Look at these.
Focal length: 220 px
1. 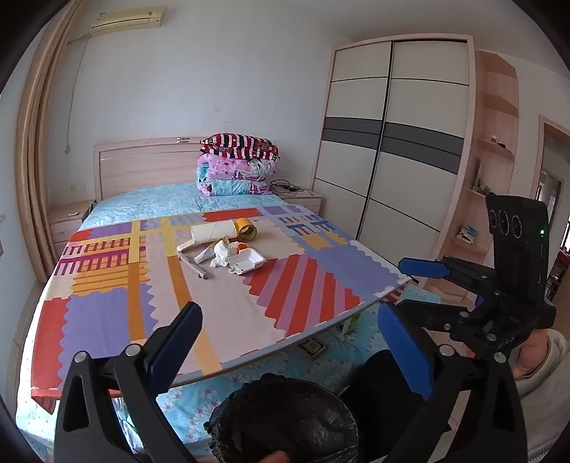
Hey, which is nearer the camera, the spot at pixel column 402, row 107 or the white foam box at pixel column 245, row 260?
the white foam box at pixel column 245, row 260

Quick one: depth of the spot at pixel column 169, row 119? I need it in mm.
approx. 1518 millimetres

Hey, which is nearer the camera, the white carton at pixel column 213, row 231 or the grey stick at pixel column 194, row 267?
the grey stick

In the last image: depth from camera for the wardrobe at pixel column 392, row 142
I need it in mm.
approx. 1703 millimetres

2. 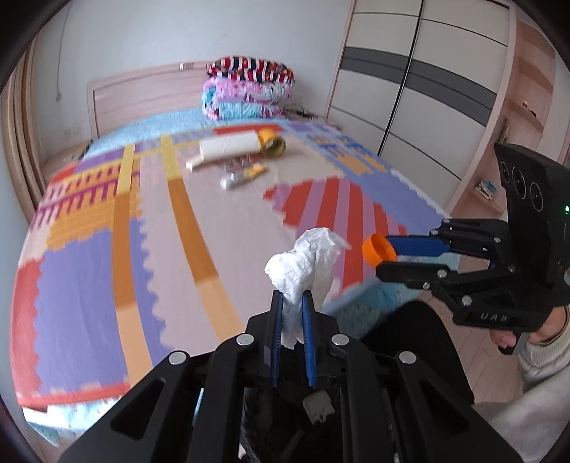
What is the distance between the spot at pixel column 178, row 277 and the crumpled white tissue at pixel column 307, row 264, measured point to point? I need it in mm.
approx. 144 millimetres

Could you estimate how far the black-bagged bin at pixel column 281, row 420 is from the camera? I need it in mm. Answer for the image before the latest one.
approx. 354 millimetres

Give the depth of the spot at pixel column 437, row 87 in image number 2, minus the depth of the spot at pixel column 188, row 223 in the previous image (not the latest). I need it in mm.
550 millimetres

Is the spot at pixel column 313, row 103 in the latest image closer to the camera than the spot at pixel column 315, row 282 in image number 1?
nope

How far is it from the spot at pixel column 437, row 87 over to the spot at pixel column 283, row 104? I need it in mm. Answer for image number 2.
approx. 1439 millimetres

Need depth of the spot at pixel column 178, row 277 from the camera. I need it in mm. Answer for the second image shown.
approx. 192 millimetres

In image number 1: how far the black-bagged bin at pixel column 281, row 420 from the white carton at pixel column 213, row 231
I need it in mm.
approx. 443 millimetres

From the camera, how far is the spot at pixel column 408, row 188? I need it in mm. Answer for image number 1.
approx. 1674 millimetres

